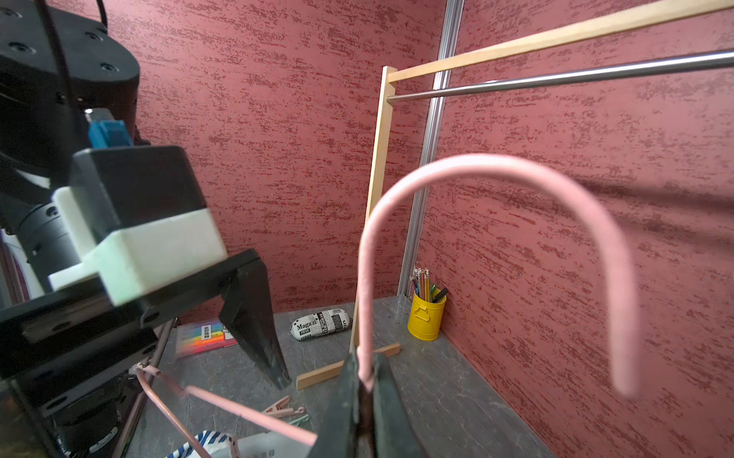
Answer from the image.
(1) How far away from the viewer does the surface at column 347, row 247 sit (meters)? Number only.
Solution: 0.846
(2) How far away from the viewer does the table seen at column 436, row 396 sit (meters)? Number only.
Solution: 0.571
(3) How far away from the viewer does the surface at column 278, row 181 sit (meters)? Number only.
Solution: 0.704
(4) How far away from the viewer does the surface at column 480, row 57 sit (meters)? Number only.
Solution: 0.284
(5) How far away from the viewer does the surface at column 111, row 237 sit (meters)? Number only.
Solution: 0.075
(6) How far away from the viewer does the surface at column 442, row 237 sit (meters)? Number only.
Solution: 0.800
